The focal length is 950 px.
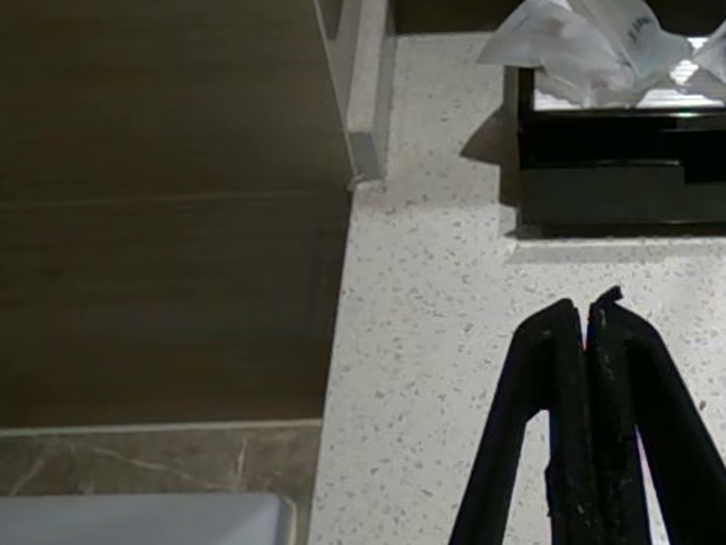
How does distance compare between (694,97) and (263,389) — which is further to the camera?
(263,389)

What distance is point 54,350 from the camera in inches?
29.27

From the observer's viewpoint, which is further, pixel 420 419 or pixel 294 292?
pixel 294 292

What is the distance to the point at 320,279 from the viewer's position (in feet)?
2.133

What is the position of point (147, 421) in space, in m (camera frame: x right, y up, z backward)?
(-0.178, -0.125, -0.808)

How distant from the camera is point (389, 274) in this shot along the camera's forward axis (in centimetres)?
53.3

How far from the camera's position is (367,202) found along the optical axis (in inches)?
22.71

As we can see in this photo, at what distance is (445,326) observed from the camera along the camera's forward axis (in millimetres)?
501

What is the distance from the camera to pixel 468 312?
506 mm

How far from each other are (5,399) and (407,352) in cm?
43.9

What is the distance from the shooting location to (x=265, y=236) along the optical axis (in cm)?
62.6

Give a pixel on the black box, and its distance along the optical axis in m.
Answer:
(713, 174), 0.483 m

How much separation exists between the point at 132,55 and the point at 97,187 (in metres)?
0.107

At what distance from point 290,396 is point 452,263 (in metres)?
0.274

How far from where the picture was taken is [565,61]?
503 millimetres

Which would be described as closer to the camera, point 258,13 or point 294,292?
point 258,13

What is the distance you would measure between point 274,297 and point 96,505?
22.3 centimetres

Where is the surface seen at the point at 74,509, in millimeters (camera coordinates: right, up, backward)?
(-217, -181, -735)
